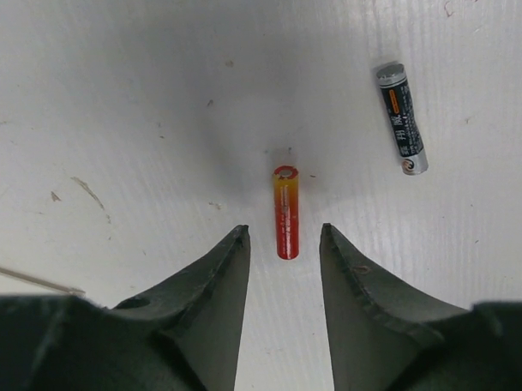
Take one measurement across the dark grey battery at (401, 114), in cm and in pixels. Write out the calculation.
Physical size ≈ 4.3 cm
Endpoints: (388, 64), (418, 173)
Size in pixels = √((418 − 388)² + (173 − 64)²) = 113 px
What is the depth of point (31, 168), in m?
0.158
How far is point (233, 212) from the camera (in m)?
0.168
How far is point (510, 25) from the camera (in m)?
0.125
